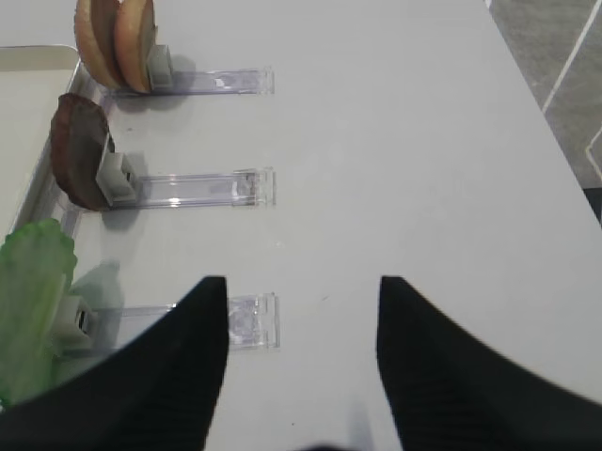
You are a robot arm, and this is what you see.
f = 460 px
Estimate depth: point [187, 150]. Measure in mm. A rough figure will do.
439

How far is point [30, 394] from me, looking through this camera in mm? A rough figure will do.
274

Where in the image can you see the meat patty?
[81, 151]

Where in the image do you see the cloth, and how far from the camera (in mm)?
Cloth not found

